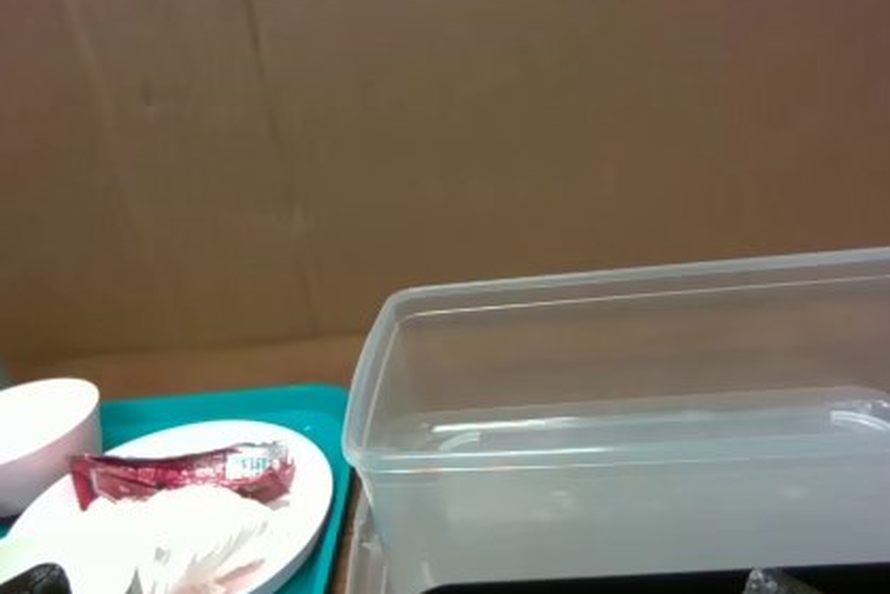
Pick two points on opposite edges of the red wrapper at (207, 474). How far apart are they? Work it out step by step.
Real span ≈ 13.5 cm
Edges: (73, 481), (292, 470)
Span in pixels = √((292 - 73)² + (481 - 470)²) = 219 px
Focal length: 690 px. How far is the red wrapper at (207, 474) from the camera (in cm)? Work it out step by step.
Distance = focal length × real span / span in pixels = 690 × 13.5 / 219 = 42.5 cm
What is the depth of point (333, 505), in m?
0.402
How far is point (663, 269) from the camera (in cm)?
40.6
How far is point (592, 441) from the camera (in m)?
0.434
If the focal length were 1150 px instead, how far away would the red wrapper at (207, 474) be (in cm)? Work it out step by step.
Distance = focal length × real span / span in pixels = 1150 × 13.5 / 219 = 70.9 cm
